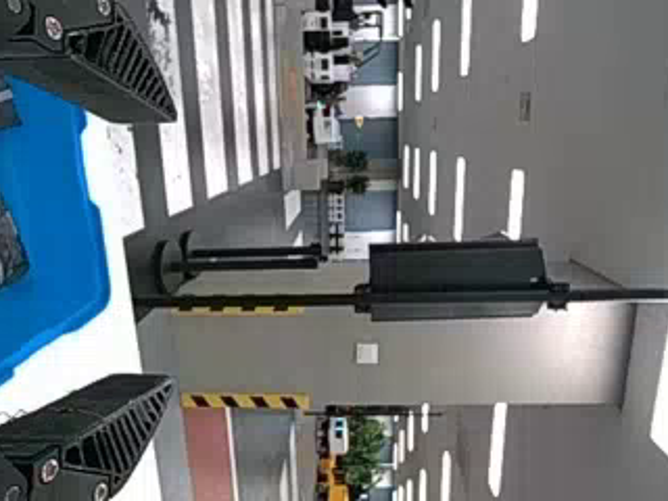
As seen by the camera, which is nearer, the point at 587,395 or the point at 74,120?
the point at 74,120

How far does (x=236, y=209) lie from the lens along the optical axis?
4261mm

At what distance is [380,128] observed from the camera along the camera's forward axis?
10965mm

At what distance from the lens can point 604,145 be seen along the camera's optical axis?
2854 millimetres

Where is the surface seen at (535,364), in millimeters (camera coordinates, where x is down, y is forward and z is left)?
(673, 2648, -1190)

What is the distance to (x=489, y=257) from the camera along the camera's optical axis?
1843mm

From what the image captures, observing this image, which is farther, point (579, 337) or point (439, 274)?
point (579, 337)

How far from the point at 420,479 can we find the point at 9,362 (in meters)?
9.467

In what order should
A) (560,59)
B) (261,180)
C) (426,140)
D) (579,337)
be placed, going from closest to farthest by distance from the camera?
(579,337), (560,59), (261,180), (426,140)

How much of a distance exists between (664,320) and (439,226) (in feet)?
17.942

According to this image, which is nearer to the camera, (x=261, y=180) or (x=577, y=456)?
(x=577, y=456)

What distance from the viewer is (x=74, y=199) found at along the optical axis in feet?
1.609

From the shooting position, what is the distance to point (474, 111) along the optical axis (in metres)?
5.925

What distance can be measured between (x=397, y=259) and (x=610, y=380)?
1740mm

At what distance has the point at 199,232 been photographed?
3.243m

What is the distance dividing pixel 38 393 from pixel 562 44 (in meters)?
4.025

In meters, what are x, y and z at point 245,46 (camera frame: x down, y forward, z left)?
(-2.069, 4.568, 0.899)

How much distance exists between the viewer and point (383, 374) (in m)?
2.715

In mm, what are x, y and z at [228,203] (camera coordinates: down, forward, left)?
(-411, 3952, 918)

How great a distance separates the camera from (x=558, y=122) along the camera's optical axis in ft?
11.579

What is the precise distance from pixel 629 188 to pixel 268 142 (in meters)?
4.125

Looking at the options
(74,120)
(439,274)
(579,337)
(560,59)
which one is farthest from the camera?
(560,59)

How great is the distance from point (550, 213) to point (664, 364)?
1.666m
